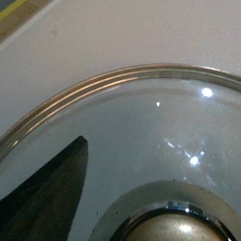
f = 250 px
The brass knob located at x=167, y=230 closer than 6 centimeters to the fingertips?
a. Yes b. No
a
